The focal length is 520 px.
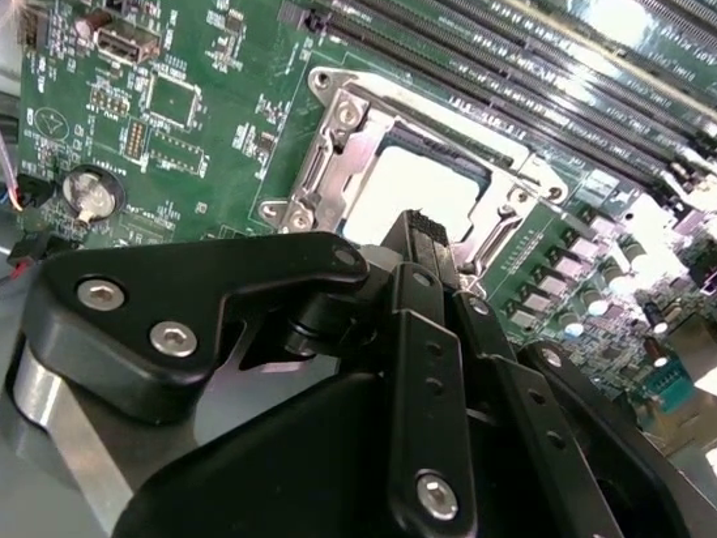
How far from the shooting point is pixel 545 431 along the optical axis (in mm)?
83

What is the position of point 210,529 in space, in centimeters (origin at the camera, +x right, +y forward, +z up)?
(-1.6, 5.6, -2.8)

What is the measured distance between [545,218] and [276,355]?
133 millimetres

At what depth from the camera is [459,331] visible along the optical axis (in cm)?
11.7

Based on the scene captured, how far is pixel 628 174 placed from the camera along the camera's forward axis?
18.2cm

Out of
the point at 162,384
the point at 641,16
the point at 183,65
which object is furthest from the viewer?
the point at 183,65

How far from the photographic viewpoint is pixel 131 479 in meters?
0.07

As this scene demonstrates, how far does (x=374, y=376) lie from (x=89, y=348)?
45 mm

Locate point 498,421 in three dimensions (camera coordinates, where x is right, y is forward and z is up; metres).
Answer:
(0.025, 0.090, -0.027)

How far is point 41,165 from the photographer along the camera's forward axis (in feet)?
0.67

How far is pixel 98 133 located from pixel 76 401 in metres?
0.15

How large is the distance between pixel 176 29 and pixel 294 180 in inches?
2.48

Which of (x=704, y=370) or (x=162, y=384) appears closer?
(x=162, y=384)

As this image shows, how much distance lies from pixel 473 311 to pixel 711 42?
113mm

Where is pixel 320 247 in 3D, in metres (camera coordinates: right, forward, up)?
(-0.008, 0.113, 0.005)

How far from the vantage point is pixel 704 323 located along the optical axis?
0.22 metres

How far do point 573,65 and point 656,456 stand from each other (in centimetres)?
12.1

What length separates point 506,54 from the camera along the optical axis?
0.16 metres

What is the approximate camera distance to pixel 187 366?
71 mm

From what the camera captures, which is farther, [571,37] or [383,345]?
[571,37]

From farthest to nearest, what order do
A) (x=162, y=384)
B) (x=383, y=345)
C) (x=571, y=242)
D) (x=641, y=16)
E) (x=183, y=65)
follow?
(x=571, y=242)
(x=183, y=65)
(x=641, y=16)
(x=383, y=345)
(x=162, y=384)

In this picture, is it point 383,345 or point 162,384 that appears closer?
point 162,384

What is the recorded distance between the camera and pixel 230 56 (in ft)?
0.57
